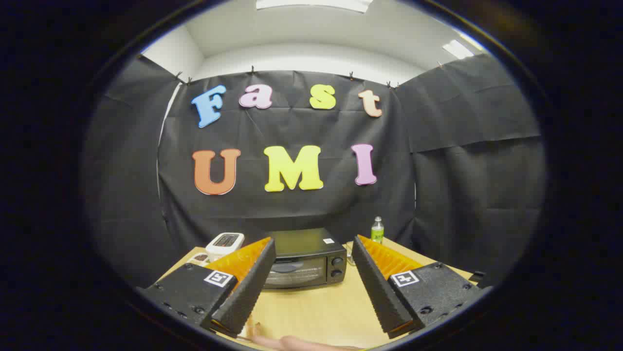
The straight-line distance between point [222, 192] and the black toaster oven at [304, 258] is 65.0 cm.
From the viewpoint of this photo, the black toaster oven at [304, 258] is 38.5 cm away.
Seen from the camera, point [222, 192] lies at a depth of 77.9 cm.
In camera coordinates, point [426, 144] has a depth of 90.0 cm.
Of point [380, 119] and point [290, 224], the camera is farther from point [380, 119].
